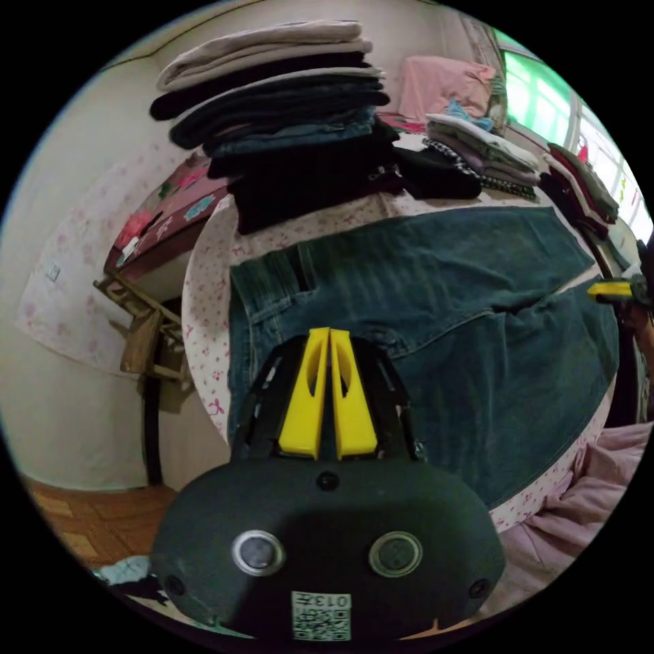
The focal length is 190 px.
Q: Find the distance between point 300,261 and point 386,287. [centimeters]
A: 13.1
Q: Can you estimate how far point 332,209 is from point 317,186? [centimeters]
A: 5.8
Q: How far does point 424,385 lie from the point of view of this shot? [centimeters]
A: 18.9
Q: How far apart, point to point, are point 424,385 and point 184,319? [centimeters]
A: 41.0
Q: Point 251,237 and point 386,287: which one is nearer to the camera?
A: point 386,287
Q: Camera distance of point 300,261? [centimeters]
A: 27.4
